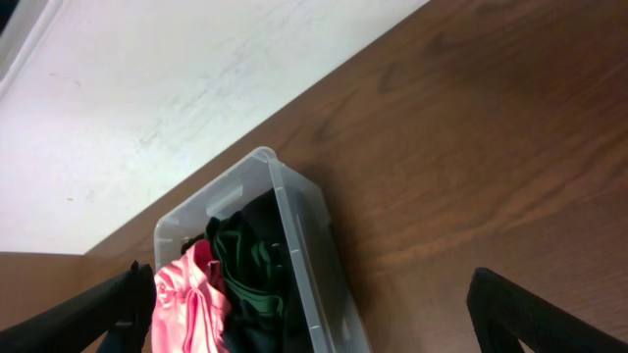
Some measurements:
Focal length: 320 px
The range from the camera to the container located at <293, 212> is 38.5 centimetres.
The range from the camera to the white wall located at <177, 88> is 51.1 centimetres.
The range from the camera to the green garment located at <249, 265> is 38.8 centimetres.
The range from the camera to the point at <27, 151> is 55.2 centimetres.
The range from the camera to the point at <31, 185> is 63.6 centimetres.
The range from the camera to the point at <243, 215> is 43.1 centimetres.
